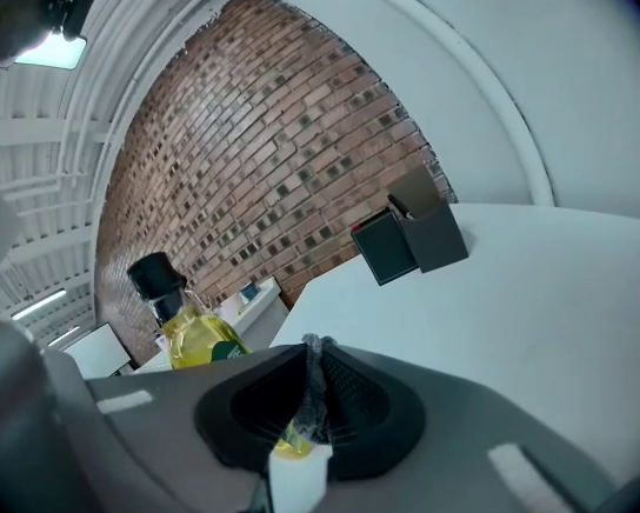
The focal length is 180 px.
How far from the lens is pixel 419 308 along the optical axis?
21.1 centimetres

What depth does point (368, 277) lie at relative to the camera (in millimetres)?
402

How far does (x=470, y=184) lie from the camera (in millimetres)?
424

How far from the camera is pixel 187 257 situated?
920mm

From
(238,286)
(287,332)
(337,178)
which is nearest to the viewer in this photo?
(287,332)

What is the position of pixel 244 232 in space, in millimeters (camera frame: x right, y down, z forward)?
(-354, -113, 787)

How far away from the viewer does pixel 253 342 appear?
0.558 meters

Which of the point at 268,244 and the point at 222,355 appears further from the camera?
the point at 268,244

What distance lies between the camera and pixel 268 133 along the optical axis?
0.629m

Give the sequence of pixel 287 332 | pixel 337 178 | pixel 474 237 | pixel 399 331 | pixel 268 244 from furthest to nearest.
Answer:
pixel 268 244, pixel 337 178, pixel 287 332, pixel 474 237, pixel 399 331

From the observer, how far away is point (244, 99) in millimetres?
597

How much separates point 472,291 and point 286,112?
2.651 ft

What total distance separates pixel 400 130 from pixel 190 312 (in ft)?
2.472

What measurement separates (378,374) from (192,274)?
120.6 cm

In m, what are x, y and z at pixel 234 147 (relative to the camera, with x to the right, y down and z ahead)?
(-0.378, -0.486, 0.674)

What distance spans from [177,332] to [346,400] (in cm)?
11.9

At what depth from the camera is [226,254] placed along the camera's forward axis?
2.779 feet

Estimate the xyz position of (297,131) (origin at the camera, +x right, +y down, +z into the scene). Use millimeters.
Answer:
(-88, -489, 606)

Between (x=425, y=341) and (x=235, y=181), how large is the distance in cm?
85.7

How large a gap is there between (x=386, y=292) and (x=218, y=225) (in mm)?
834

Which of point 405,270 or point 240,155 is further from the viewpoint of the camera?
point 240,155

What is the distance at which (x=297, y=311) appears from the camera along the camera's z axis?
1.523 feet

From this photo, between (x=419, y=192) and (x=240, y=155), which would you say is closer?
(x=419, y=192)
